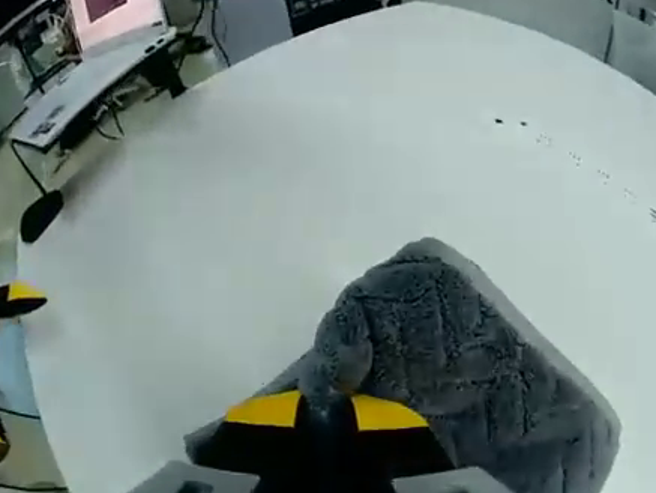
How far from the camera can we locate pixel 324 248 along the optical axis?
25.2 cm

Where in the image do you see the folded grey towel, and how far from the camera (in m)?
(482, 375), 0.102 m

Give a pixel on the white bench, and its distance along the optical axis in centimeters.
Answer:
[340,142], 32.9 centimeters

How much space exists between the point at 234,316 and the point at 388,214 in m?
0.15

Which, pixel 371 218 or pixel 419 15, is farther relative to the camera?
pixel 419 15

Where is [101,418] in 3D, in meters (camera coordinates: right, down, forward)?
(-0.188, 0.143, 0.183)

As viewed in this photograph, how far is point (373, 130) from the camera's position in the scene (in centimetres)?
33.5

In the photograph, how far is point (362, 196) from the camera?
0.916 feet

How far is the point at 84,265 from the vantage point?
0.923 feet

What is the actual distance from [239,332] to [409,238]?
149 millimetres

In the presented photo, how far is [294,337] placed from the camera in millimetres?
213

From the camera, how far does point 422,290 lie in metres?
0.12

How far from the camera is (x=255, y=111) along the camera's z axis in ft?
1.30

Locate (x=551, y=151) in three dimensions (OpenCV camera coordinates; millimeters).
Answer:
(260, -110, 288)

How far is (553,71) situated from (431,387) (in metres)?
0.63

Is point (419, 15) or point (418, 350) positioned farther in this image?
point (419, 15)

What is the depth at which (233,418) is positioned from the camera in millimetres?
86

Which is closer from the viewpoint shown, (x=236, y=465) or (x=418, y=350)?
(x=236, y=465)

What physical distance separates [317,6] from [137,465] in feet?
7.86
